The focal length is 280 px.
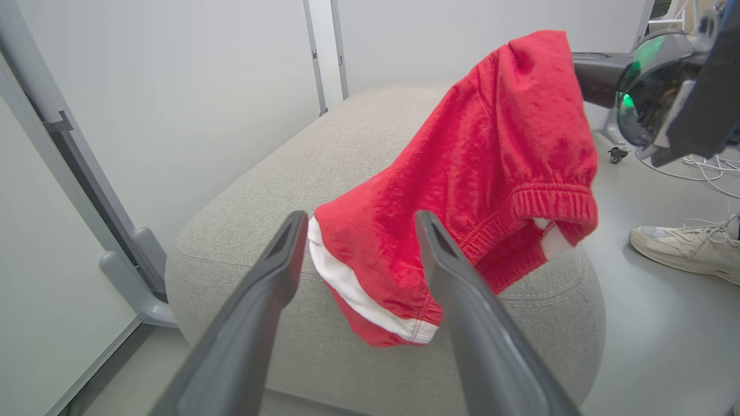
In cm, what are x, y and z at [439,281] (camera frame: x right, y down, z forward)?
(1.9, 2.3, 7.8)

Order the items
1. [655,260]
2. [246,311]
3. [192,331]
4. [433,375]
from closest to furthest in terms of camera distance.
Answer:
[246,311]
[433,375]
[192,331]
[655,260]

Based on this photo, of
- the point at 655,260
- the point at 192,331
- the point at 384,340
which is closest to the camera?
the point at 384,340

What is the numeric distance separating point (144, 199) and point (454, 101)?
695mm

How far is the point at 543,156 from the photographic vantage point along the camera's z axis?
13.4 cm

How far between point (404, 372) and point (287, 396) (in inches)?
13.06

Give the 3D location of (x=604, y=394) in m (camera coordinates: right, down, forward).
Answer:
(0.384, 0.325, 0.439)

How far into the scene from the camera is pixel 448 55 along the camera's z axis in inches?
47.47

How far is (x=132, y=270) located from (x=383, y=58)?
1231mm

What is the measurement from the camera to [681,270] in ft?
2.078

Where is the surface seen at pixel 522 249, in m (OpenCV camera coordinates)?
(0.090, 0.030, 0.165)

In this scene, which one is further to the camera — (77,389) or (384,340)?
(77,389)

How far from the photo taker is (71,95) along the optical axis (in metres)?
0.462

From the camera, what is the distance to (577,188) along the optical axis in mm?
125

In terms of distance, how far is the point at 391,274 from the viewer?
0.182 m

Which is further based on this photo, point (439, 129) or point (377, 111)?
point (377, 111)

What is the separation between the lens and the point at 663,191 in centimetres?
91.8

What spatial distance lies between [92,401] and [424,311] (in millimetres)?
752

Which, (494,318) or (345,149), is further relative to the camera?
(345,149)

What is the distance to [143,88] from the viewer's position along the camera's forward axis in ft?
1.920

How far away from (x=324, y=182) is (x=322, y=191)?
0.023 metres

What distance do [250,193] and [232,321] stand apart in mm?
398

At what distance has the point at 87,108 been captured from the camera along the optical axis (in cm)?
48.8
